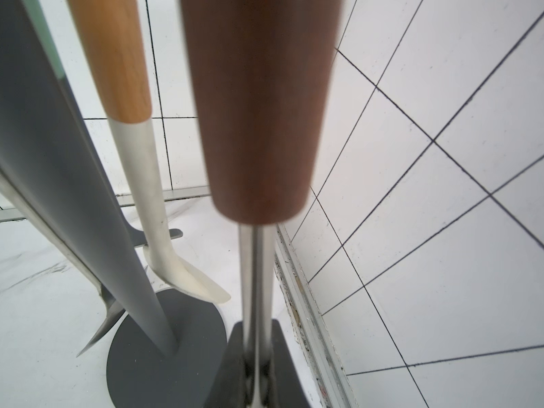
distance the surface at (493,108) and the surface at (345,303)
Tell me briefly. Straight line: 257 mm.
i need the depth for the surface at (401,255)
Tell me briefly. 240 mm.
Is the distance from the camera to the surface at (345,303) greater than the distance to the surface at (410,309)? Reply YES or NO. YES
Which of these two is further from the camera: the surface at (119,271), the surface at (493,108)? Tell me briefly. The surface at (493,108) is the farther one.
